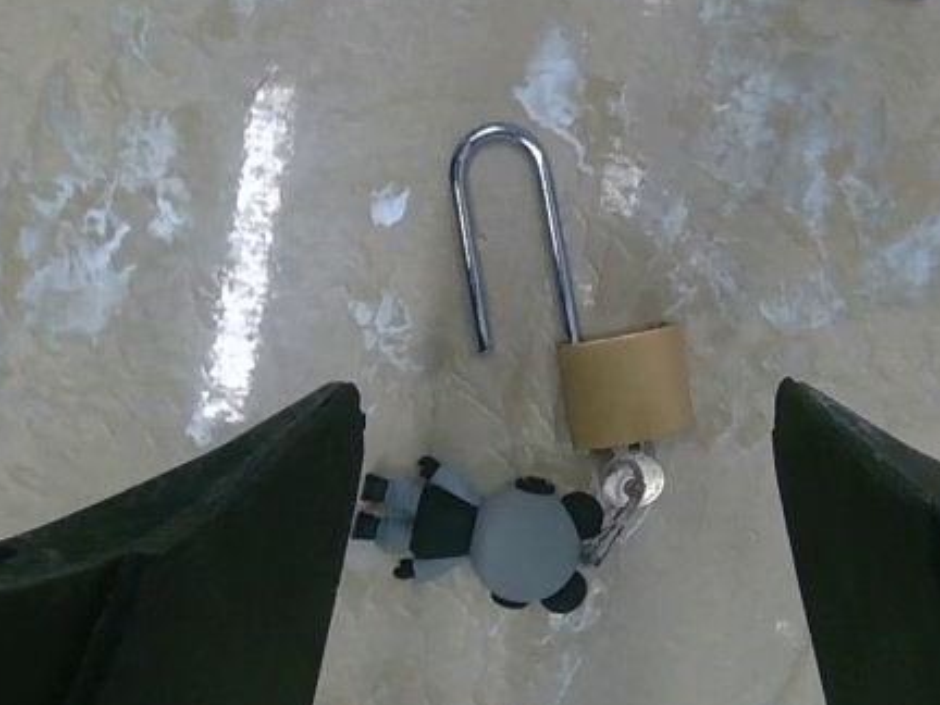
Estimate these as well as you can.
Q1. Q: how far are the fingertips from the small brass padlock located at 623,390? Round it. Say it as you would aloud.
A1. Five centimetres.

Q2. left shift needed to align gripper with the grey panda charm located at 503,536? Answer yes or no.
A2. Yes.

